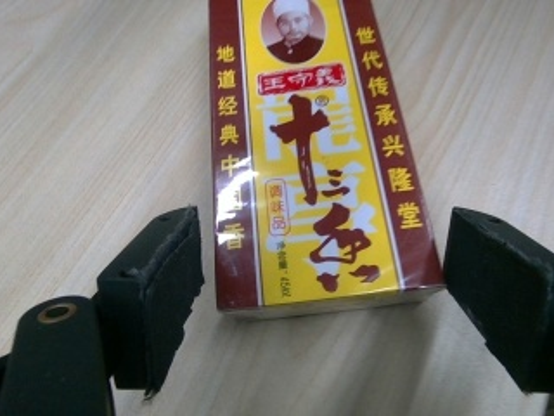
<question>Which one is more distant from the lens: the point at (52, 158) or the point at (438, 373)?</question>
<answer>point at (52, 158)</answer>
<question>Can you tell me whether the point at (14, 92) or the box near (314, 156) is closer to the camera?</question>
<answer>box near (314, 156)</answer>
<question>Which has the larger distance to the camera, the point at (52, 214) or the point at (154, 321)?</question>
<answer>point at (52, 214)</answer>
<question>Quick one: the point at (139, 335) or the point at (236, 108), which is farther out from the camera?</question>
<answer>point at (236, 108)</answer>
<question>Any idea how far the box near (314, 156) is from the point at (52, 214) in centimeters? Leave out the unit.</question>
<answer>9.8</answer>
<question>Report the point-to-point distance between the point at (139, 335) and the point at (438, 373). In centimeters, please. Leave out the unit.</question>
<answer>8.5</answer>
